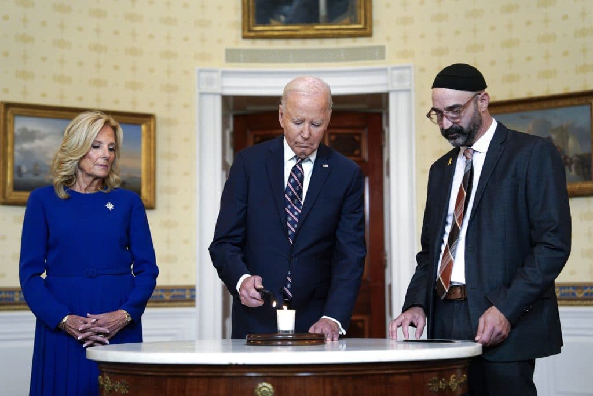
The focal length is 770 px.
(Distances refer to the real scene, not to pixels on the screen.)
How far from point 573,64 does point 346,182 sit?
11.5 feet

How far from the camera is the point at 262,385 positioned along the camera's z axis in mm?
2379

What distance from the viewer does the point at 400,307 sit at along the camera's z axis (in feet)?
21.9

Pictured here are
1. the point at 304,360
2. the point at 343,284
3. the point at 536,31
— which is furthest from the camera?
the point at 536,31

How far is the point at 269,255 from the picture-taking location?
11.2 feet

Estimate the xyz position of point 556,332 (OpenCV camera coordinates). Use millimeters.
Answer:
(1022, 529, 3051)

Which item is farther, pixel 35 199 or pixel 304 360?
pixel 35 199

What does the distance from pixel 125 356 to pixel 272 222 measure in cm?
118

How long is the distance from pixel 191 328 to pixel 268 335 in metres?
3.98

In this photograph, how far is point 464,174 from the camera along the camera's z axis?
3.27 meters

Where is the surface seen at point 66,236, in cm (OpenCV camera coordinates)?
(-109, 18, 366)

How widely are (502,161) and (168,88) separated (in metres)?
4.16

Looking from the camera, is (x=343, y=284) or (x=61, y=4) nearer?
(x=343, y=284)

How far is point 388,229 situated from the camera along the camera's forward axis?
730cm

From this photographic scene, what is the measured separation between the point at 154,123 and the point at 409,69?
88.7 inches

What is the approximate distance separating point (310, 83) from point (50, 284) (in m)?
1.54

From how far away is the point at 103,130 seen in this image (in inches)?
153

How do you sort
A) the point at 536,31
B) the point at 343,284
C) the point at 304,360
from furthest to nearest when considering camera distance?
the point at 536,31, the point at 343,284, the point at 304,360

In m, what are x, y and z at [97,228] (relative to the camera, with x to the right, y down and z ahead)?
(-0.95, 0.15, 3.71)

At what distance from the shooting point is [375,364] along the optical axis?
241 cm

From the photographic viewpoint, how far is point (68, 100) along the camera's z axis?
6.39 metres

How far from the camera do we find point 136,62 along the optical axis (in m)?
6.67

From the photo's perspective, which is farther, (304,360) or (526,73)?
(526,73)
